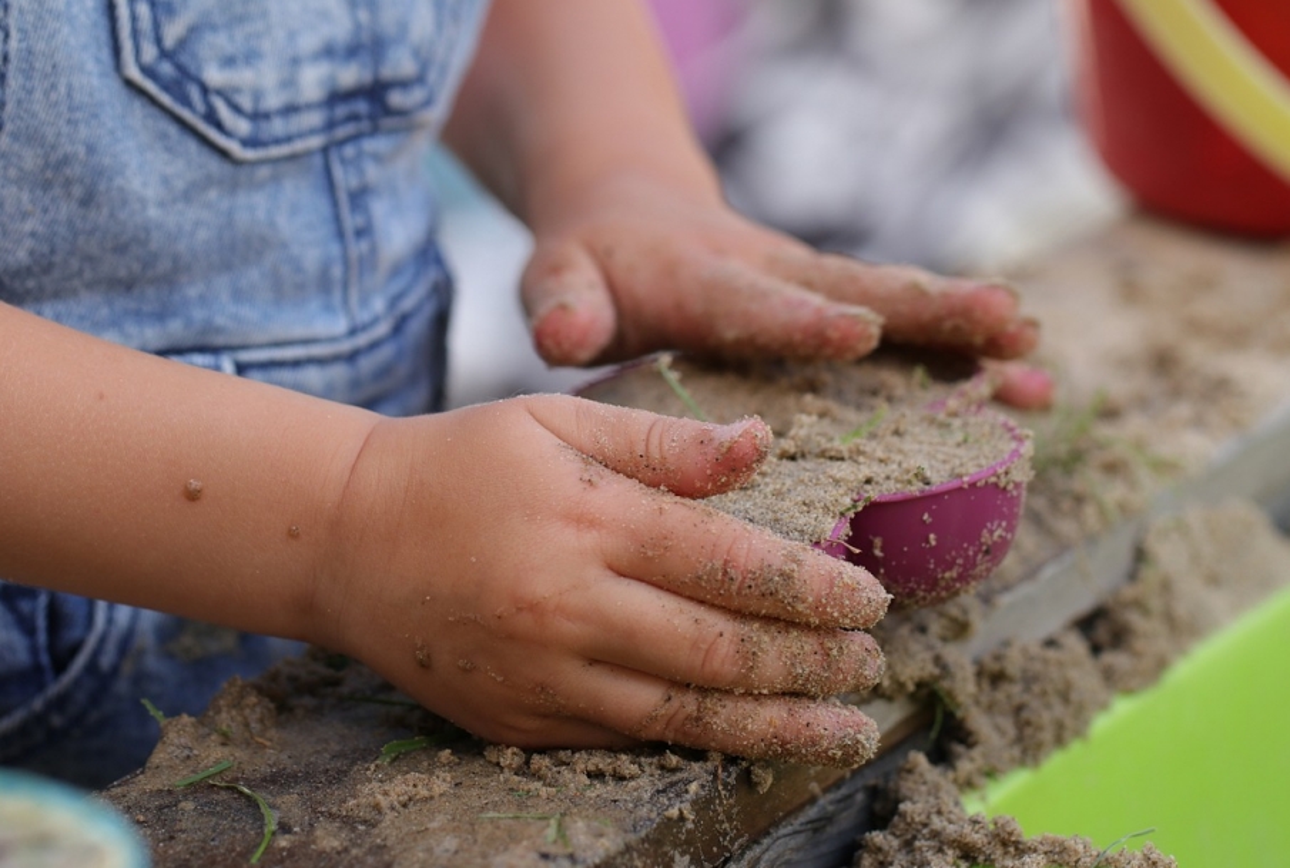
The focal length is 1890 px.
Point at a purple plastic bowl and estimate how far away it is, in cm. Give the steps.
Pixel: (937, 532)
Edges: (864, 567), (1025, 486)
Size in pixels = sqrt((1025 - 864)**2 + (567 - 486)**2) = 180 px
Physical size ~ 3.7 cm
Distance = focal length * physical size / size in pixels = 1890 * 3.7 / 180 = 38.9 cm
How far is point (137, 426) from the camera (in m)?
0.370
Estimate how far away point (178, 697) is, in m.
0.464
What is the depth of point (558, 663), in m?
0.356
